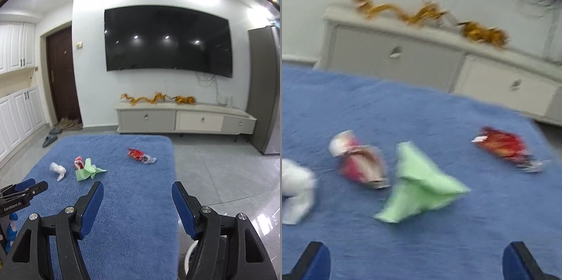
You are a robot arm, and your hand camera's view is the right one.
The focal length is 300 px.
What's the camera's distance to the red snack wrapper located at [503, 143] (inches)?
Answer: 16.2in
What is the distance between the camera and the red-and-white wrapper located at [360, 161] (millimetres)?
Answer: 290mm
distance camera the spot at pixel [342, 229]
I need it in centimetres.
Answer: 24.9cm
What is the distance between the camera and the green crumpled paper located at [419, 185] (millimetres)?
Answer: 278mm
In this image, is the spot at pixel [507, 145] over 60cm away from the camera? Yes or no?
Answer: No
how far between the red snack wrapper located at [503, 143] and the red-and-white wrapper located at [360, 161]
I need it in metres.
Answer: 0.212m
